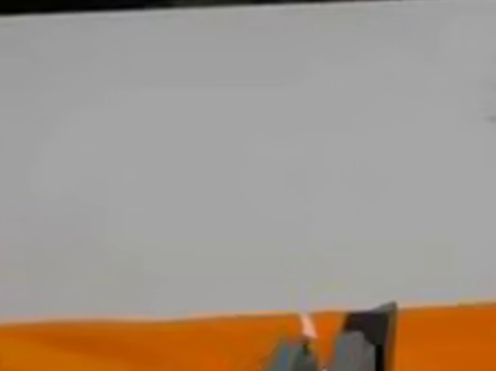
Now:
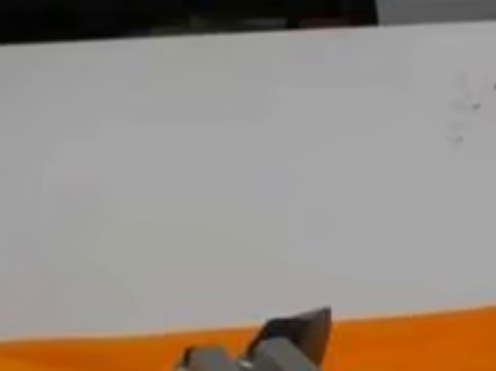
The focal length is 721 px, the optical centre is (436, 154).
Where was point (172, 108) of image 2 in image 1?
[195, 82]
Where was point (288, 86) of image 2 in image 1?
[315, 61]
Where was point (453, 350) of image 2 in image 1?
[491, 344]
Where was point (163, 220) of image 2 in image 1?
[186, 199]
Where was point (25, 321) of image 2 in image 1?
[44, 302]
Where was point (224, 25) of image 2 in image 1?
out of view
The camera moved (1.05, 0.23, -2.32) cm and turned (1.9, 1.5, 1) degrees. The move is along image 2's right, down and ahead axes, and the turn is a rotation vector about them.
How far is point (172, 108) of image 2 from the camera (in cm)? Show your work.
Same point in image 1: (195, 82)
Lens distortion: small
With the camera's turn undone = (195, 82) rotated by (-1.9, -1.5, -1) degrees = (173, 110)
Parallax in y = 110 − 108 = 2 px, too small to triangulate
Depth ≈ 59.0 cm
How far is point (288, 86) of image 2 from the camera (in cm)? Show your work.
Same point in image 1: (315, 61)
Lens distortion: small
With the camera's turn undone = (315, 61) rotated by (-1.9, -1.5, -1) degrees = (295, 87)
Parallax in x = 295 − 288 = 7 px, too small to triangulate
Depth ≈ 60.3 cm
